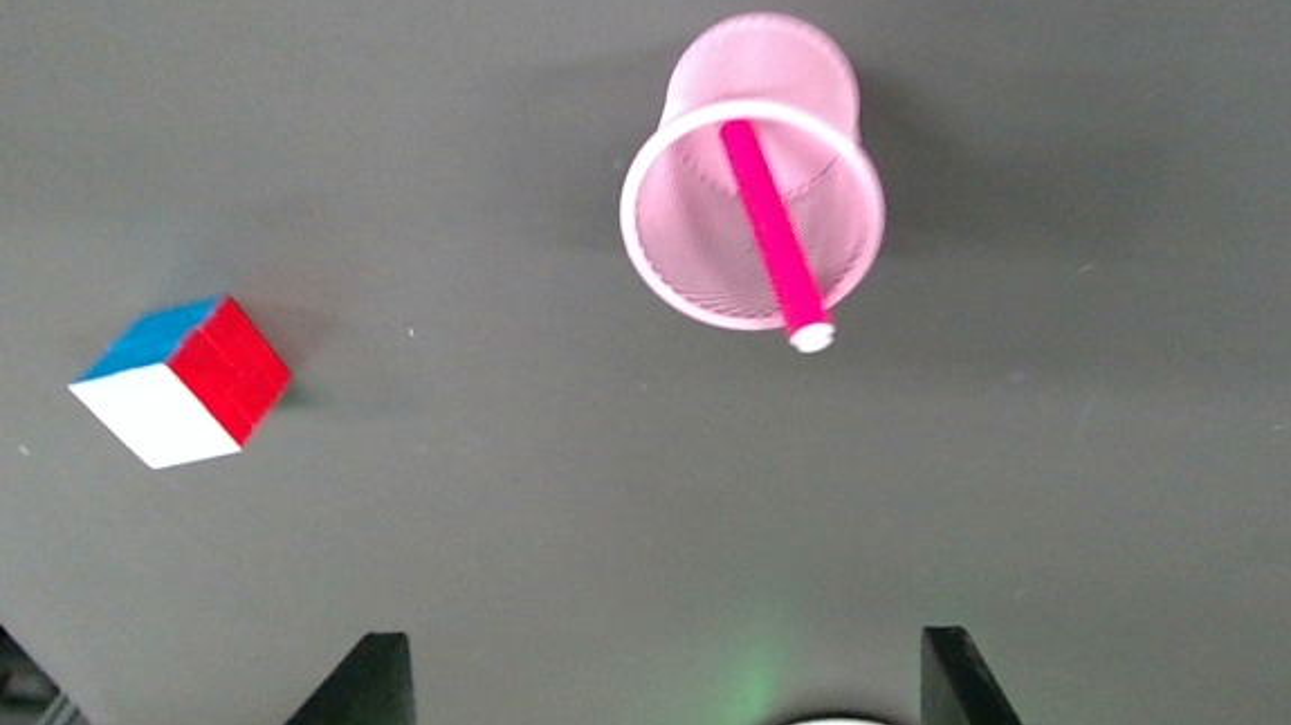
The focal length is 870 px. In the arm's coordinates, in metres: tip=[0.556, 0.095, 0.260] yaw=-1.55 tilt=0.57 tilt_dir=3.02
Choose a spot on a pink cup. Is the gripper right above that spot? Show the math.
Pink cup: at (751, 180)
Spot straight below the gripper: (743, 203)
Error right in the image ≈ 0.003 m
Error up in the image ≈ 0.006 m
Image right, in the arm's axes = (cos(yaw), sin(yaw)) = (cos(-1.55), sin(-1.55)) = (0.021, -1.000)
Image up, in the arm's axes = (-sin(yaw), cos(yaw)) = (1.000, 0.021)
Move = error right × image right + error up × image up = 0.003 × (0.021, -1.000) + 0.006 × (1.000, 0.021) = (0.006, -0.003) m
New position = tip + move = (0.556, 0.095) + (0.006, -0.003) = (0.562, 0.092) m
Distance to move = √(0.006² + (-0.003)²) = 0.007 m
Lined up (within 0.02 m)? 0.007 < 0.02, so yes
